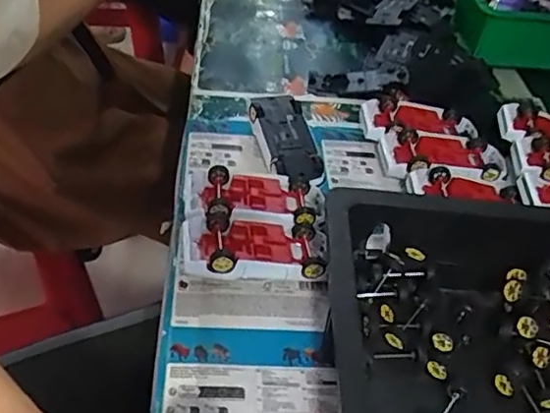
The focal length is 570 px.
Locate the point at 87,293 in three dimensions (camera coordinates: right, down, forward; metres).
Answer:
(-0.382, 0.177, 1.155)

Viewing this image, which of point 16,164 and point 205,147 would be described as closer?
point 205,147

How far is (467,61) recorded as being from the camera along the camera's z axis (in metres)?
0.770

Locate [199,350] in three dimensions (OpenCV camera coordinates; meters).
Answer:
(-0.057, 0.110, 0.435)

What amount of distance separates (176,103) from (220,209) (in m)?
0.591

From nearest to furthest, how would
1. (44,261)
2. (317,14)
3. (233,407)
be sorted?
(233,407) → (317,14) → (44,261)

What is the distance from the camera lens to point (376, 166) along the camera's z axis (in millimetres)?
607

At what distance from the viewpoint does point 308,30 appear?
0.815m

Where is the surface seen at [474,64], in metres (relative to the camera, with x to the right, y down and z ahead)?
(0.262, -0.186, 0.764)

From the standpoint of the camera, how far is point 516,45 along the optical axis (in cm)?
84.2

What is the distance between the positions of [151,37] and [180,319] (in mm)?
1306

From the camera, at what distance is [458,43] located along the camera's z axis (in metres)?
0.783

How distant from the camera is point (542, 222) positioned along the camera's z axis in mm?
440

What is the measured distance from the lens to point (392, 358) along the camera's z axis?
43.3 cm

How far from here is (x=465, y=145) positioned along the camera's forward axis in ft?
2.046

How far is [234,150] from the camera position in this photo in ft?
1.984

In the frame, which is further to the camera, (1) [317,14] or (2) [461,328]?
(1) [317,14]

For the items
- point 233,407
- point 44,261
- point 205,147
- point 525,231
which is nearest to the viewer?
point 233,407

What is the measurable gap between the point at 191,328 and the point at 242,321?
42mm

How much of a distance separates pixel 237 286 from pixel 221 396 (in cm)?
9.6

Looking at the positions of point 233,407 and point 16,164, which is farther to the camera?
point 16,164

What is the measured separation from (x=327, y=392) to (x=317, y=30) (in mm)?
545

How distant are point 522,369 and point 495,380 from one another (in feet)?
0.082
